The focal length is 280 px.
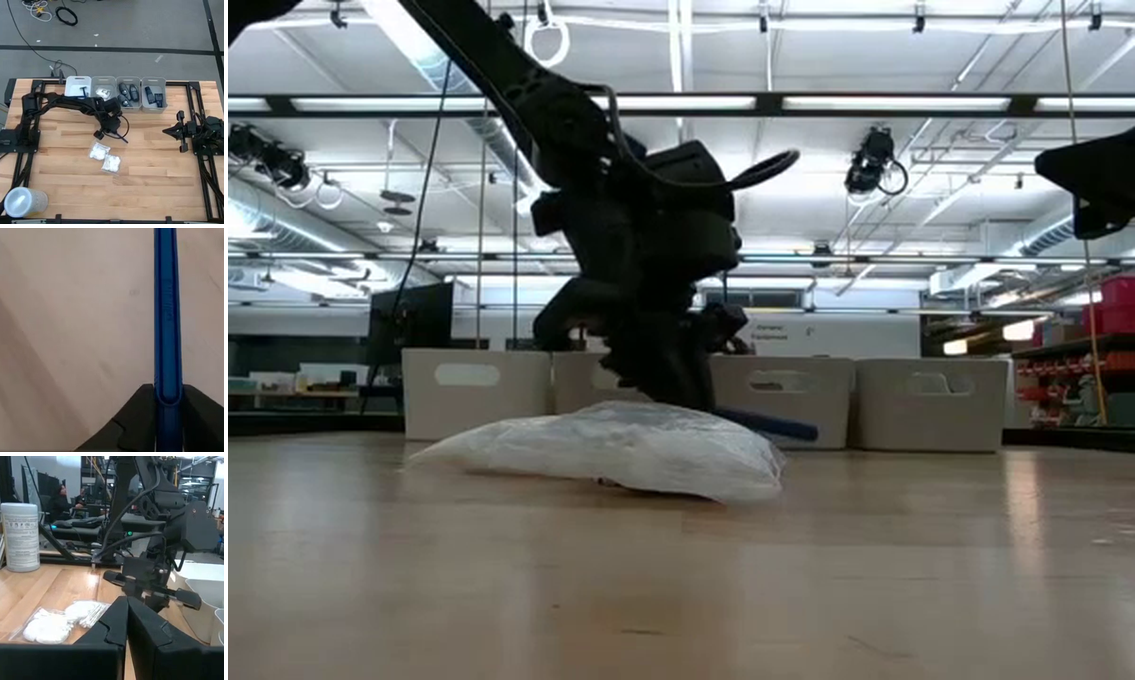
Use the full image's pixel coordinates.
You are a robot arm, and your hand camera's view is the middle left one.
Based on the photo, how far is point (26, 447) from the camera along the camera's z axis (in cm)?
13.3

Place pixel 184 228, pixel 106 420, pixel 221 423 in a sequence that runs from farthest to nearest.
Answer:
pixel 184 228 > pixel 106 420 > pixel 221 423

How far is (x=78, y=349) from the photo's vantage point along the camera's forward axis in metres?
0.14

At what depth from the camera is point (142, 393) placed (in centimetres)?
9.4

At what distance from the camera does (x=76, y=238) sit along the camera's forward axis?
0.524 feet

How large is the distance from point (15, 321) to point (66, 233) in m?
0.06

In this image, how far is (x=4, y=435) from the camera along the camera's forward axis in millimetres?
137

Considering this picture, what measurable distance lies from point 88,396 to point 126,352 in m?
0.03

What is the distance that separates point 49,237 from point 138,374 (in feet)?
0.30

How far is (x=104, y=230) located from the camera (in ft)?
0.52

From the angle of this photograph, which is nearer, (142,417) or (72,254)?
(142,417)

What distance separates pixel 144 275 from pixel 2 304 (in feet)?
0.25

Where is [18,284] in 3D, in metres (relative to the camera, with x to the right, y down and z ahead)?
(-0.050, -0.030, 0.158)

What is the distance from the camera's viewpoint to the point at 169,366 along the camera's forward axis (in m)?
0.09

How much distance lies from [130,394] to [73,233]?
0.09 meters

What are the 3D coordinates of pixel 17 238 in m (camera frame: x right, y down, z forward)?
(-0.052, -0.057, 0.166)

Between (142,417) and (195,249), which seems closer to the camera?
(142,417)

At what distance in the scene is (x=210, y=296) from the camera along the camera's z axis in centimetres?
13.7

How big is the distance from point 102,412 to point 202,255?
0.10m

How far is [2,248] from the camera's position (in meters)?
0.17

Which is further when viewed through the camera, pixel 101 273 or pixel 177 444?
pixel 101 273

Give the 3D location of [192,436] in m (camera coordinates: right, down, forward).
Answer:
(0.024, 0.029, 0.080)

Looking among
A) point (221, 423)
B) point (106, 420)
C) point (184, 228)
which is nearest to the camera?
point (221, 423)
